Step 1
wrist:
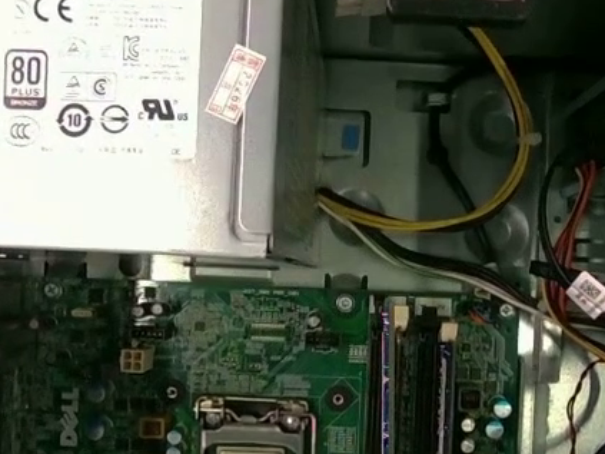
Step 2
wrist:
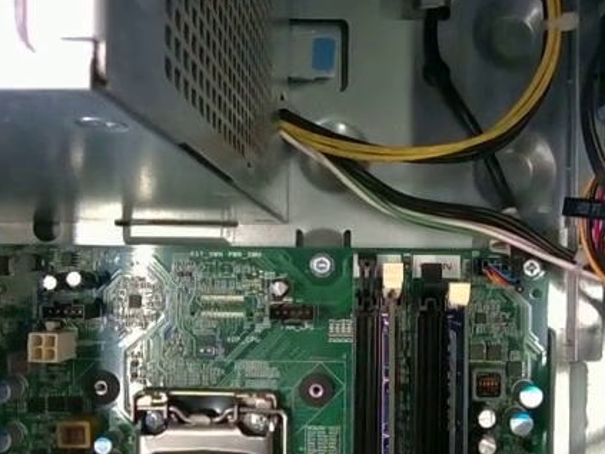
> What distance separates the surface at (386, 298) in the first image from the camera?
24.9 cm
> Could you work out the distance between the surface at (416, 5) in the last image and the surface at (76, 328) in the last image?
16.6 cm
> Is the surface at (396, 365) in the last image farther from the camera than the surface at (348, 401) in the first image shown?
Nope
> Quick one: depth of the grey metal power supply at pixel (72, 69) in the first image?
12.2 cm
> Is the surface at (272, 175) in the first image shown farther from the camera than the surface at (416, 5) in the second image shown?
Nope
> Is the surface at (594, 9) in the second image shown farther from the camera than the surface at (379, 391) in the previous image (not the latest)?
Nope
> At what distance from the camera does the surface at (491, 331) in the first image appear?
24.5 cm
